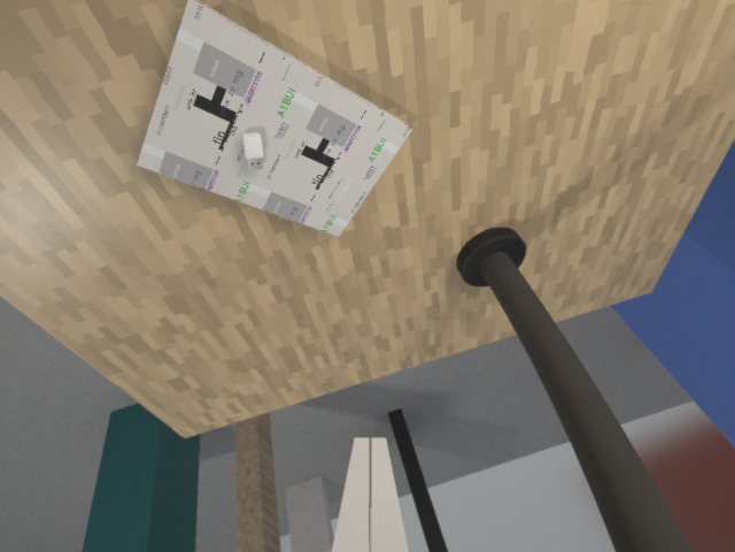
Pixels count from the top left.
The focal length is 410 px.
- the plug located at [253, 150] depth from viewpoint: 34.5 cm.
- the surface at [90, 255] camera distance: 40.0 cm.
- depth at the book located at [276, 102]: 33.1 cm.
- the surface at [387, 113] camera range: 37.2 cm.
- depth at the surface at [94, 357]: 49.8 cm.
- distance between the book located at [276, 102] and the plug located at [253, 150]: 4.3 cm.
